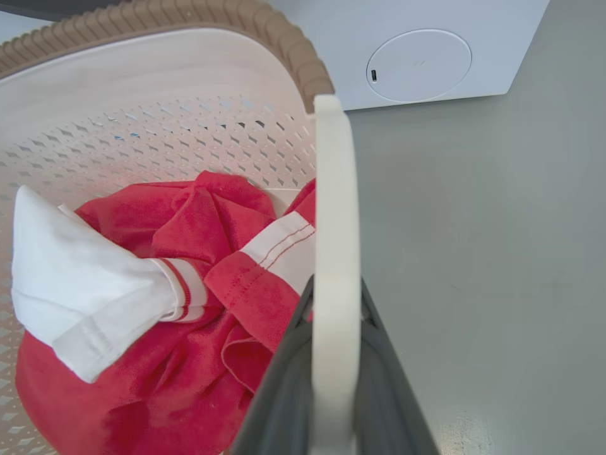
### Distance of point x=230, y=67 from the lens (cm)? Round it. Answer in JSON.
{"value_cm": 15}

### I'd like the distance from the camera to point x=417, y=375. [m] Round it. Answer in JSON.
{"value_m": 0.20}

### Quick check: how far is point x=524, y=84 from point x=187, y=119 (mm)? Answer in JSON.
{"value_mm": 233}

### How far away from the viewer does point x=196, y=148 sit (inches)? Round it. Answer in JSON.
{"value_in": 8}

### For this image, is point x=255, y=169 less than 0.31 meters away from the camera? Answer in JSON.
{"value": true}

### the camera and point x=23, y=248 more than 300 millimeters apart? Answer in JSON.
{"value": false}

